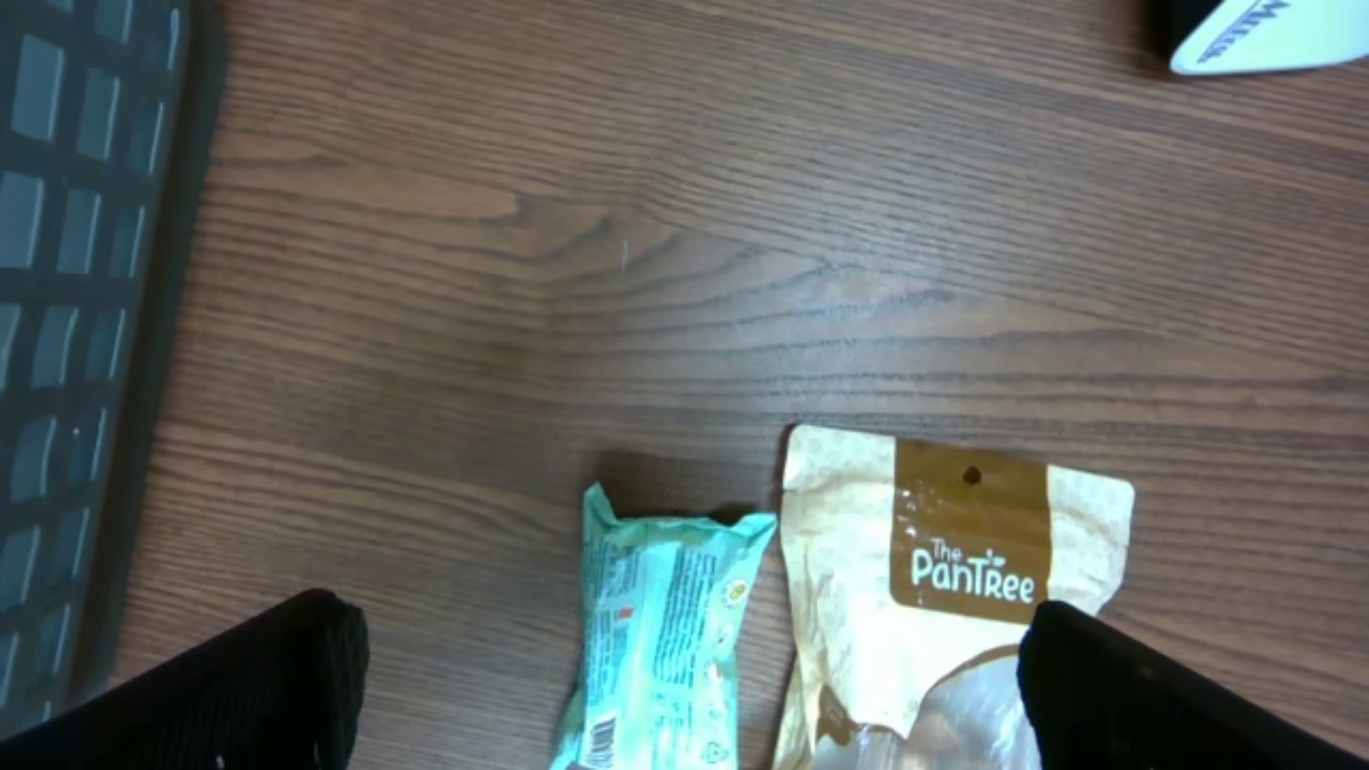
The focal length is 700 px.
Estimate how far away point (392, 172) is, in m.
0.284
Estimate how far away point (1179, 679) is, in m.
0.070
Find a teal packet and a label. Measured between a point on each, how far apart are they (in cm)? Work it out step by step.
Teal packet: pixel (668, 567), depth ≈ 26.7 cm
Label: pixel (972, 503), depth ≈ 28.1 cm
Gap in the image plane ≈ 12.5 cm
Depth gap = 28.1 - 26.7 = 1.4 cm
Distance = √(gap in the image plane² + depth gap²) = √(12.5² + 1.4²) = 12.6 cm
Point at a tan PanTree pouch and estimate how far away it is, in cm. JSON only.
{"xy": [937, 535], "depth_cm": 27.4}
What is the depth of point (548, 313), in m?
0.290
